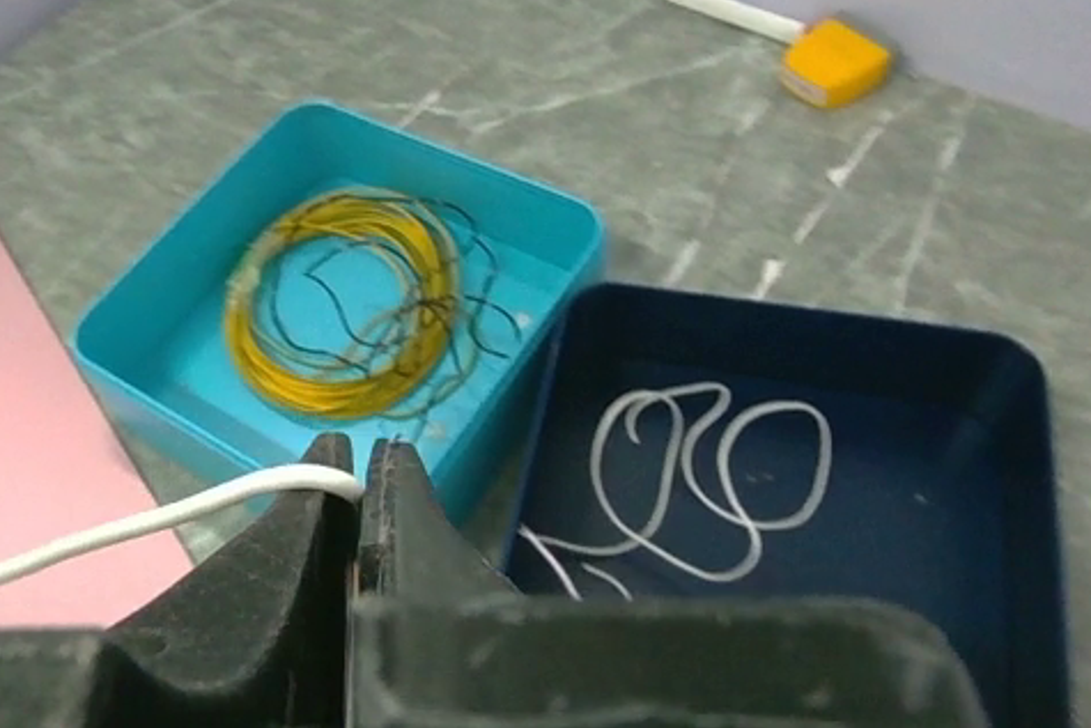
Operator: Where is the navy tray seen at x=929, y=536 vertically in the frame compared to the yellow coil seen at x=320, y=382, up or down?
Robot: down
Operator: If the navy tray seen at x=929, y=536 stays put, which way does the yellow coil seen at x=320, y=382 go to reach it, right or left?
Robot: right
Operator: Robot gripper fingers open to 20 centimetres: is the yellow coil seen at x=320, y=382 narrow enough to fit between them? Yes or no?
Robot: yes
